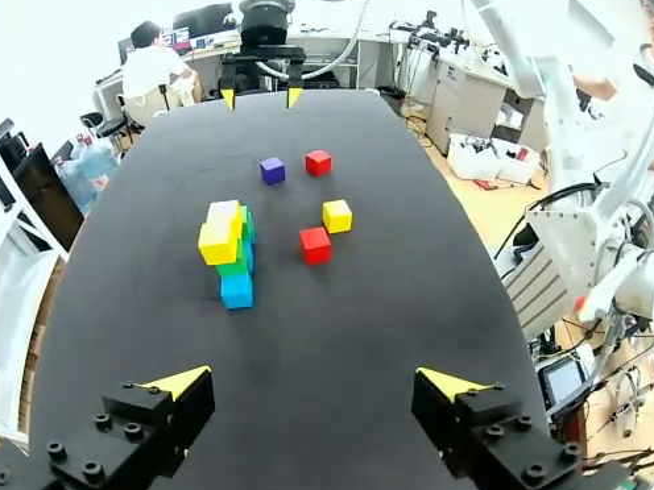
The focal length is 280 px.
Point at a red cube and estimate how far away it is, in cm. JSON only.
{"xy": [315, 244], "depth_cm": 32.4}
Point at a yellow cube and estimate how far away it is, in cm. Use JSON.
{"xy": [218, 244], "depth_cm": 25.0}
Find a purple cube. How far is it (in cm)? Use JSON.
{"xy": [270, 166], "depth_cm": 41.3}
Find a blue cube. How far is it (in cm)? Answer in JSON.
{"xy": [236, 287], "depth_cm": 28.7}
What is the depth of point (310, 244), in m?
0.324
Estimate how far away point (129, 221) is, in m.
0.396
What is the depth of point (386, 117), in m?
0.593
